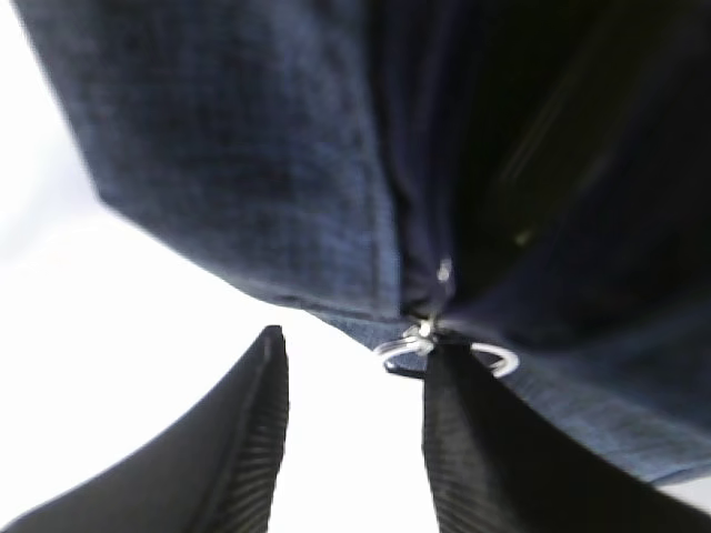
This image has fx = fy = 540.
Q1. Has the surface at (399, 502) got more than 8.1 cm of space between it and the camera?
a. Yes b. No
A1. a

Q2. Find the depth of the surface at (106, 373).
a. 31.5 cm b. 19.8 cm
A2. b

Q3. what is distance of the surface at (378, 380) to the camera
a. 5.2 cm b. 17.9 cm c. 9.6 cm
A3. b

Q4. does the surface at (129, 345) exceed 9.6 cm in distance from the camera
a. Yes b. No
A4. a

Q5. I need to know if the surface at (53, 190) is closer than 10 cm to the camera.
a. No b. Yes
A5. a

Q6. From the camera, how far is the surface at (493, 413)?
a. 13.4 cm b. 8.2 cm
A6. b

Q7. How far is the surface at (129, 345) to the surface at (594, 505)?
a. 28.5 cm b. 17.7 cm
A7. b

